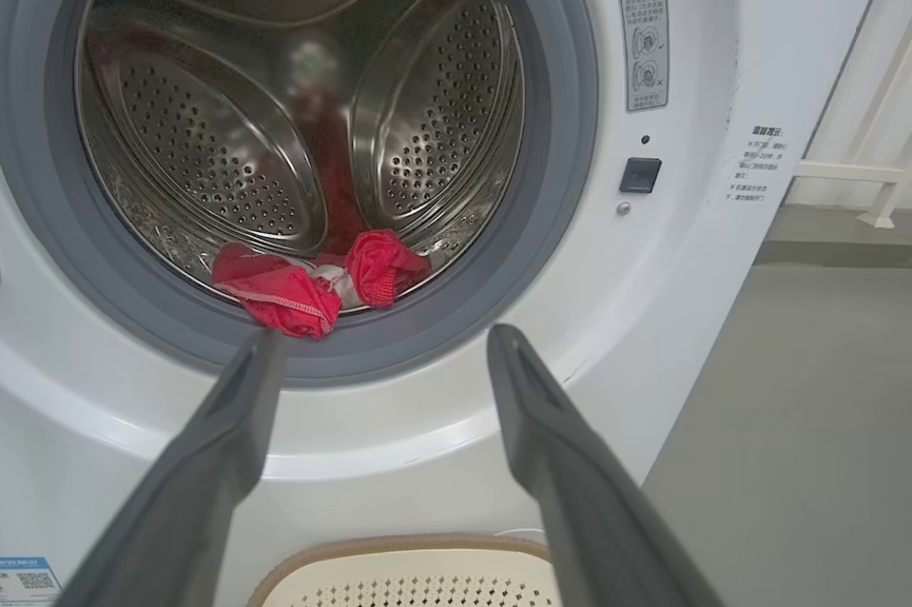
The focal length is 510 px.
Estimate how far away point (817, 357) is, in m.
1.005
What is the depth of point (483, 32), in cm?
56.4
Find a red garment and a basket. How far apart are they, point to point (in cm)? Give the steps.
Red garment: at (386, 268), depth ≈ 41.8 cm
Basket: at (419, 592), depth ≈ 48.5 cm
Difference in the image plane ≈ 30.9 cm
Depth difference = 48.5 - 41.8 = 6.7 cm
Distance = √(difference in the image plane² + depth difference²) = √(30.9² + 6.7²) = 31.6 cm
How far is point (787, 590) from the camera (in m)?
0.584
